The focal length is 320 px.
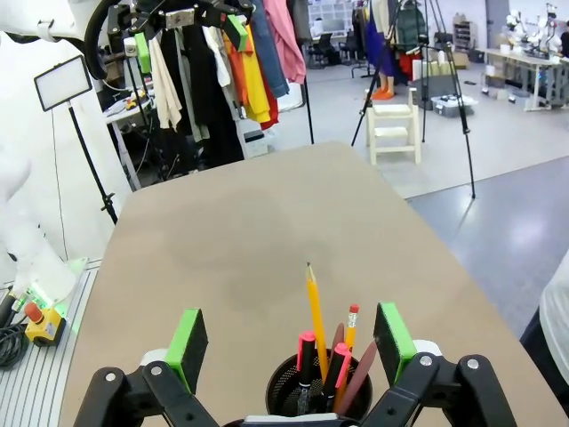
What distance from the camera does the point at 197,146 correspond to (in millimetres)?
3138

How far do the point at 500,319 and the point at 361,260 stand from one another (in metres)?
0.22

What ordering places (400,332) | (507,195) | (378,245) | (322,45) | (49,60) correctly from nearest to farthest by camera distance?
(400,332), (378,245), (49,60), (507,195), (322,45)

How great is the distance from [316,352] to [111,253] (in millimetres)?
516

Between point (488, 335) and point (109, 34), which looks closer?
point (109, 34)

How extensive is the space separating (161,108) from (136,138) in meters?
1.72

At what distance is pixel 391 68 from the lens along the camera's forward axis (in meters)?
3.64

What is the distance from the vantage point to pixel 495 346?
306mm

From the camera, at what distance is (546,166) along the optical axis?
7.297 feet

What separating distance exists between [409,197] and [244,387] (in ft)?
6.87

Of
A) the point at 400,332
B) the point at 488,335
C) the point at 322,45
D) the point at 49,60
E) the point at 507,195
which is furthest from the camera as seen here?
the point at 322,45

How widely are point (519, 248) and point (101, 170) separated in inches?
99.85

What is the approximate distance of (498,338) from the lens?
0.31 meters

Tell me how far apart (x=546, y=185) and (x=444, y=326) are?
8.463 ft

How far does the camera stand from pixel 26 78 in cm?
112.3

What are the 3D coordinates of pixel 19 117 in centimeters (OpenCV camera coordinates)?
(-133.6, -52.4, 116.5)

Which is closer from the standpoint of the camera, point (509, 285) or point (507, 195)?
point (509, 285)

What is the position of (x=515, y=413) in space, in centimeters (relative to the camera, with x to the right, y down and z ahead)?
(24.3, 20.2, 23.4)

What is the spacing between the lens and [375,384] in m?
0.31

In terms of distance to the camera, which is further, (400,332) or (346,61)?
(346,61)

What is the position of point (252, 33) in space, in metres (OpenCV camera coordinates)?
(-0.167, -0.985, 1.487)

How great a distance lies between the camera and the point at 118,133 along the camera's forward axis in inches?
103.49

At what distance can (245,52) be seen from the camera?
149.9 cm
